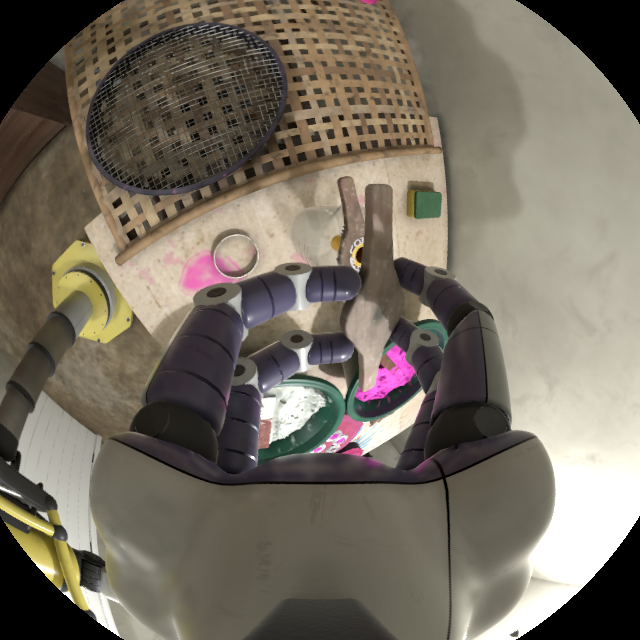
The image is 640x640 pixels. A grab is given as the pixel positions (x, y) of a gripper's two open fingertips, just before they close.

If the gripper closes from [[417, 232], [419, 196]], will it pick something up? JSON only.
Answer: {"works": false, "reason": "finger_hits_object"}

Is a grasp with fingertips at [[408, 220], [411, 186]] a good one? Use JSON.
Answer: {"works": true}

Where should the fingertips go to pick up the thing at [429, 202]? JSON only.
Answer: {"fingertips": [[420, 220], [422, 186]]}

